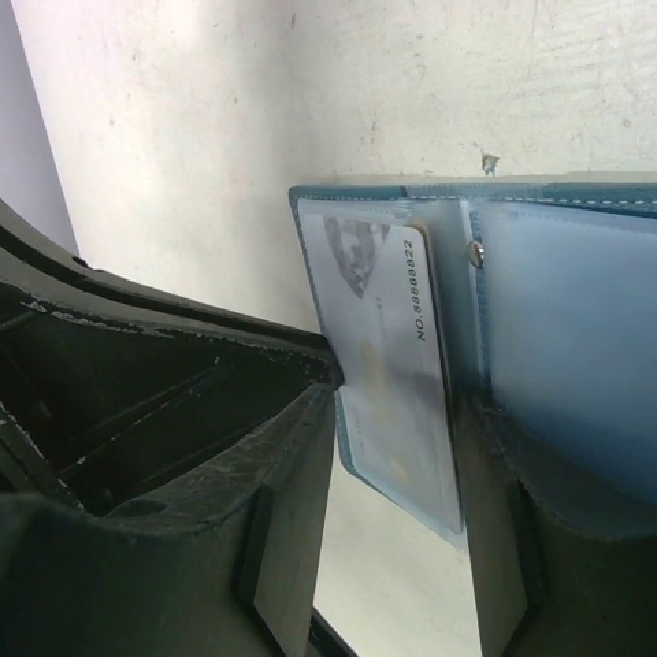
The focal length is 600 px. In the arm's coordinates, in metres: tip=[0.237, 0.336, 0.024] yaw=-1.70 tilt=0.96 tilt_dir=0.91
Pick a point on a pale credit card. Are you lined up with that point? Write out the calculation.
Pale credit card: at (364, 256)
Where the gripper would land if lowered straight down: (422, 387)
Error right in the picture ~ -0.024 m
Error up in the picture ~ 0.030 m
Picture right, in the arm's axes = (cos(yaw), sin(yaw)) = (cos(-1.70), sin(-1.70)) = (-0.129, -0.992)
Picture up, in the arm's axes = (-sin(yaw), cos(yaw)) = (0.992, -0.129)
Move = error right * picture right + error up * picture up = -0.024 * (-0.129, -0.992) + 0.030 * (0.992, -0.129) = (0.033, 0.020) m
Target = tip + move = (0.237, 0.336) + (0.033, 0.020) = (0.270, 0.356) m
Distance to move = sqrt(0.033**2 + 0.020**2) = 0.039 m
Lined up (within 0.02 m)? 0.039 >= 0.02, so no
